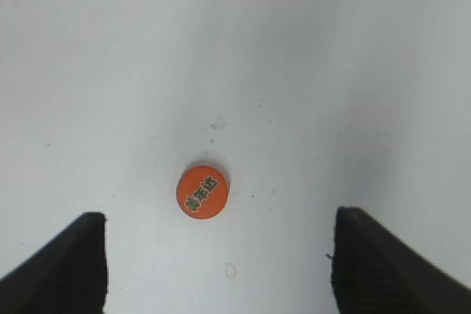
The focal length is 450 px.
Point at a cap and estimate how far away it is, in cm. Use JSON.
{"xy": [203, 188], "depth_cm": 23.9}
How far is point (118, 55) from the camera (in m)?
0.25
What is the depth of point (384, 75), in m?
0.25
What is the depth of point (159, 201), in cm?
25.2
